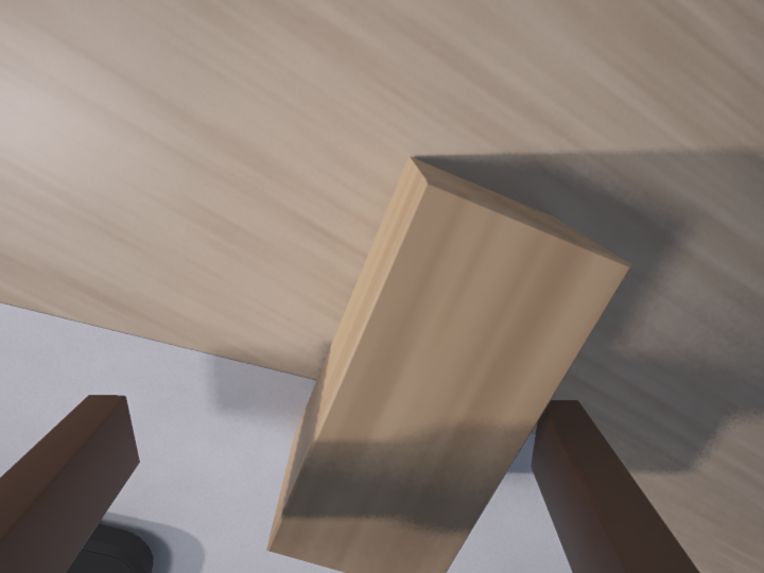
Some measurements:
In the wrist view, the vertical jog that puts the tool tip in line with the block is 2 cm up.
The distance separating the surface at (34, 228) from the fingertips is 8 cm.
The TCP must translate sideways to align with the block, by 2 cm right.
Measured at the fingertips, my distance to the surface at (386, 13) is 8 cm.
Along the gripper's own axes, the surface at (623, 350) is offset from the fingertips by 7 cm right, 1 cm up and 3 cm forward.
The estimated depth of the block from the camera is 8 cm.
